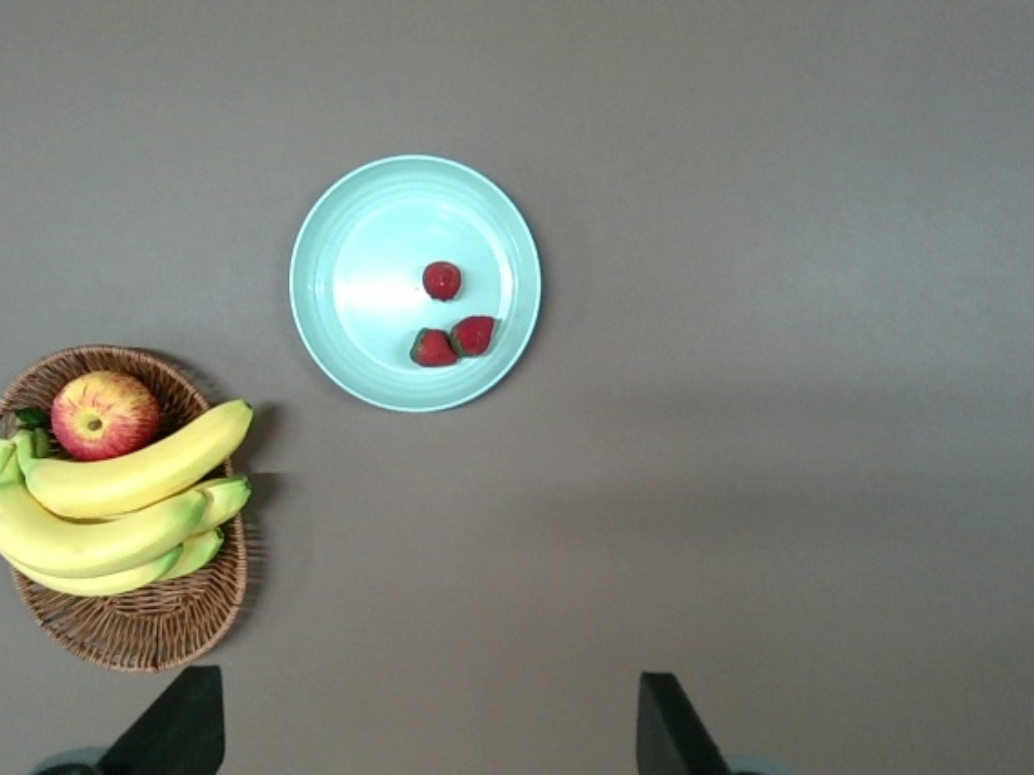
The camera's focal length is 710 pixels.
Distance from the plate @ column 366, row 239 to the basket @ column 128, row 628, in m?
0.395
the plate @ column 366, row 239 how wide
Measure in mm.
198
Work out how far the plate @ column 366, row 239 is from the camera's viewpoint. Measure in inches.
22.3
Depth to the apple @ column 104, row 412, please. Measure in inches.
20.8
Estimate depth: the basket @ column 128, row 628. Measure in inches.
24.2
